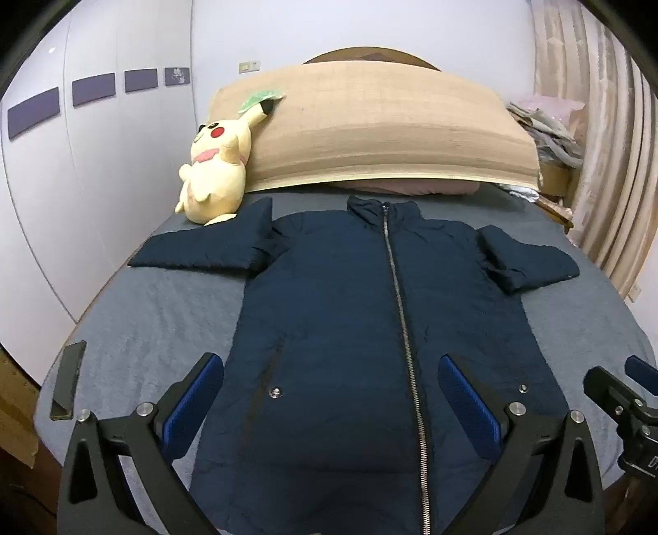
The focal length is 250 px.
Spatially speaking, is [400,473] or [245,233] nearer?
[400,473]

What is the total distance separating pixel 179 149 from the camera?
4.664 ft

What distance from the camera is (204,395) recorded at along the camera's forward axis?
86 mm

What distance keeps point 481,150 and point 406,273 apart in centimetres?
52.3

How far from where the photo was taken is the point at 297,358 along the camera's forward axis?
0.29 meters

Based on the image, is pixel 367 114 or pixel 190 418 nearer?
pixel 190 418

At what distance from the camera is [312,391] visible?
0.26 metres

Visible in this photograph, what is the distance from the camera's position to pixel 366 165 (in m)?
0.67

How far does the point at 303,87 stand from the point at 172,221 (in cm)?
60.2

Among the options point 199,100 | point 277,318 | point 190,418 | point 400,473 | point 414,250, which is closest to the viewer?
point 190,418

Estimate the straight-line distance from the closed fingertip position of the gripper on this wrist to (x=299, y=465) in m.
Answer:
0.15

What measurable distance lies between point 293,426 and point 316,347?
10.8cm

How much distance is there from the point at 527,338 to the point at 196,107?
2.33 meters

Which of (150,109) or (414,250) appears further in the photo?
(150,109)

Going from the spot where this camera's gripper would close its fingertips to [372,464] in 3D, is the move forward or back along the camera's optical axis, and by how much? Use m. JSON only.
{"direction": "forward", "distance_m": 0.061}

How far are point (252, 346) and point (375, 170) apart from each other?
1.951ft

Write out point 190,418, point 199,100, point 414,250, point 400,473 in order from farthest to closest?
point 199,100
point 414,250
point 400,473
point 190,418

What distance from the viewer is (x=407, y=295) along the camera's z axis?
388mm

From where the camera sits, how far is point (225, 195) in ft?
1.77

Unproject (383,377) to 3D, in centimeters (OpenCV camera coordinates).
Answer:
(6.2, 11.0, 27.4)

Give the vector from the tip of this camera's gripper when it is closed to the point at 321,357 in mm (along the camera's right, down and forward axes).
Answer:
(-11, 56, 165)

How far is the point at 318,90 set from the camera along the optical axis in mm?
636

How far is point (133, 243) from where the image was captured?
3.753ft

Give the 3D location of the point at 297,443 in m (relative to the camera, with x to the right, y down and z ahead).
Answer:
(-0.032, 0.157, 0.209)

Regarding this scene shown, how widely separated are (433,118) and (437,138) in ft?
0.23

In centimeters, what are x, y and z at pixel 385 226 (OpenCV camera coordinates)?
(11.8, -11.8, 53.1)

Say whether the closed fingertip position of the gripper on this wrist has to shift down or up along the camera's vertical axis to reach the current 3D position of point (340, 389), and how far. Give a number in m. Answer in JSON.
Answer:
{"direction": "down", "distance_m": 0.084}
